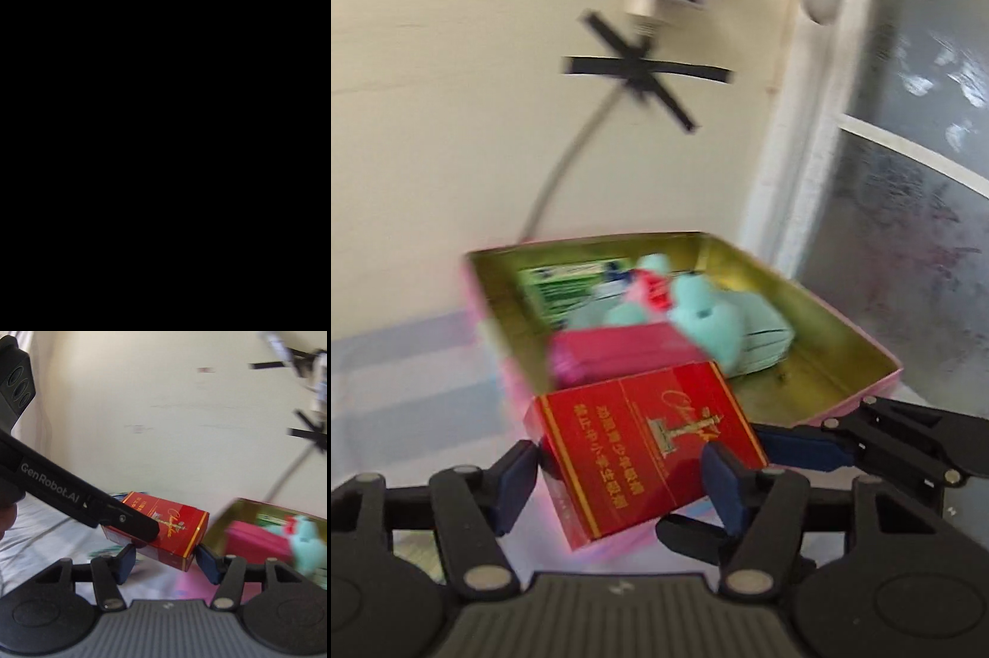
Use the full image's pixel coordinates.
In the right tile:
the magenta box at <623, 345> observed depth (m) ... 0.29
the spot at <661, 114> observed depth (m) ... 0.48
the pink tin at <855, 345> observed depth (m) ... 0.39
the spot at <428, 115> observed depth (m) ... 0.32
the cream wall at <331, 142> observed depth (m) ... 0.27
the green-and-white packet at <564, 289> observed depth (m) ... 0.43
